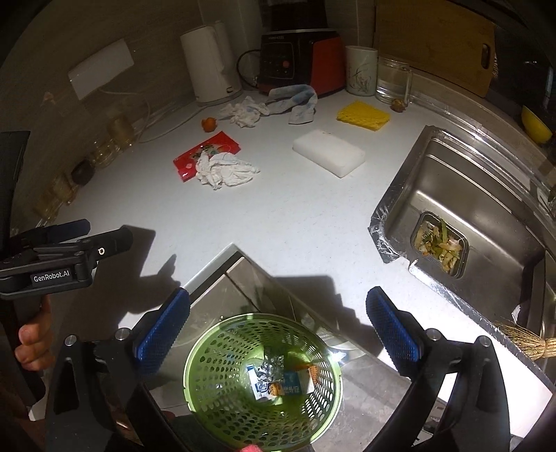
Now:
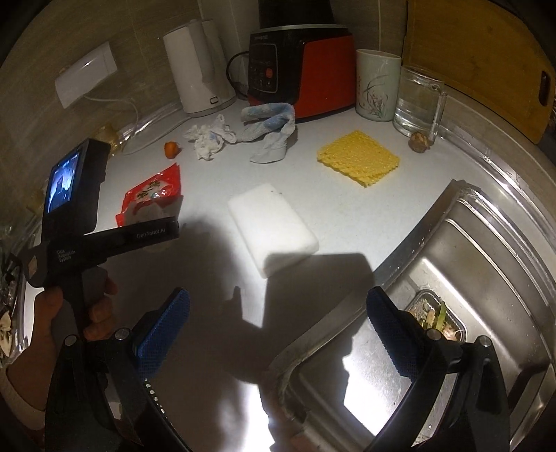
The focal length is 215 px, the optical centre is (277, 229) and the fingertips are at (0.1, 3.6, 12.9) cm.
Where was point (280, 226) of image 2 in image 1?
[338, 147]
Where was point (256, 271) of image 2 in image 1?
[332, 174]
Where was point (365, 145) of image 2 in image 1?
[366, 108]
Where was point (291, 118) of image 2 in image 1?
[314, 92]
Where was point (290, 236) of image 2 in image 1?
[347, 151]
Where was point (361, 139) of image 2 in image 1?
[362, 105]
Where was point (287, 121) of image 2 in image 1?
[312, 95]
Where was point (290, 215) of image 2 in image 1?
[342, 142]
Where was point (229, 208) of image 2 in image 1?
[295, 145]
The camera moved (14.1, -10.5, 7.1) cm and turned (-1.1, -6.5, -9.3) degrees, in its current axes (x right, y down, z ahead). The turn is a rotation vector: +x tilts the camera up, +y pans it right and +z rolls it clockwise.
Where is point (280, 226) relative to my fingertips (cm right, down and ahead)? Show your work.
Same point in image 1: (338, 147)
Lens distortion: too large to triangulate
Depth by eye ≈ 20.7 cm
Right of the camera = (x - centre x) * depth / focal length = (280 - 277) * 20.7 / 215 = 0.3 cm
Down from the camera = (y - centre y) * depth / focal length = (226 - 229) * 20.7 / 215 = -0.3 cm
From the fingertips = (right, down, depth) - fingertips = (0.3, -0.3, 20.7) - (0.1, 3.6, 12.9) = (0.2, -3.9, 7.8) cm
Would closing now pinch that exact spot? no
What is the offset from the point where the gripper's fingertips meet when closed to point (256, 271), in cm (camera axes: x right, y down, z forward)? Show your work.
Same point in image 1: (332, 174)
Lens distortion: small
With the camera's turn undone = (332, 174) rotated by (1.1, 6.5, 9.3) degrees = (368, 179)
Disparity in x = 368 - 256 = 112 px
Pixels from centre = 368 - 277 = 91 px
Depth = (focal length * move right - pixels from centre * move ahead) / disparity = (215 * 14.1 - 91 * 7.1) / 112 = (3031.5 - 646.1) / 112 = 2385.4 / 112 = 21.3 cm
Right of the camera = (x - centre x) * depth / focal length = (256 - 277) * 21.3 / 215 = -2.1 cm
Down from the camera = (y - centre y) * depth / focal length = (271 - 229) * 21.3 / 215 = 4.2 cm
From the fingertips = (right, down, depth) - fingertips = (-2.1, 4.2, 21.3) - (0.1, 3.6, 12.9) = (-2.2, 0.6, 8.4) cm
Would closing now pinch that exact spot? no
